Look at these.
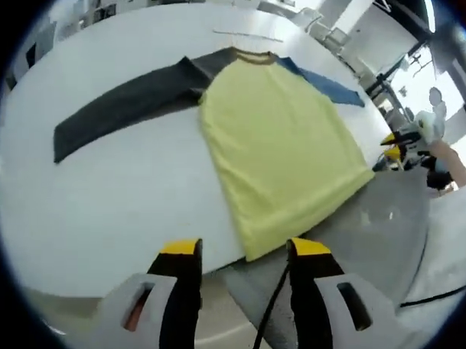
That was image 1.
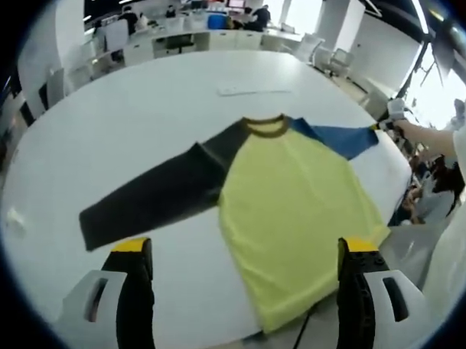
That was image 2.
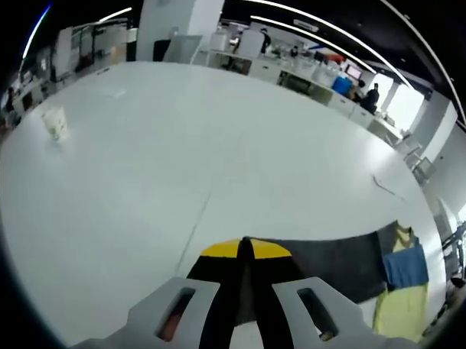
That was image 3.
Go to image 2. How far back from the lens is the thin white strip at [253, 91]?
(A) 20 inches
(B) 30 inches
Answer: A
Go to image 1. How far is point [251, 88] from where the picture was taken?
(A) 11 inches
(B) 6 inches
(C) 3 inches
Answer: A
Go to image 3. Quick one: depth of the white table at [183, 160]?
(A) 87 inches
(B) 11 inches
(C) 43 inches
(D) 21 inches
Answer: B
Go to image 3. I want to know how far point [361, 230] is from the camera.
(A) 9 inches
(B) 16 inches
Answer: A
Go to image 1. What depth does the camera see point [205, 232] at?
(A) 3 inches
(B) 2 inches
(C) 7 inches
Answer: C
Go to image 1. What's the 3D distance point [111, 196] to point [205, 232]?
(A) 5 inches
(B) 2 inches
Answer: A
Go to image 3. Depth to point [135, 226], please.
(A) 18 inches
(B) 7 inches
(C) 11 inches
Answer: B
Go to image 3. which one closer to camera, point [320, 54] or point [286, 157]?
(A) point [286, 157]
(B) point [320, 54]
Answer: A
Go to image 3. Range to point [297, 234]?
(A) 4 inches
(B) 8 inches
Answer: B
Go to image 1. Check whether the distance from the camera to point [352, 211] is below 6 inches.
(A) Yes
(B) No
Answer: B
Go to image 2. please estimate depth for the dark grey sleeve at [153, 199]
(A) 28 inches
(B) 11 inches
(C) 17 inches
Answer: B
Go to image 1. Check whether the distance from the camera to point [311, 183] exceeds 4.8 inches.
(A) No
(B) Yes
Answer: B
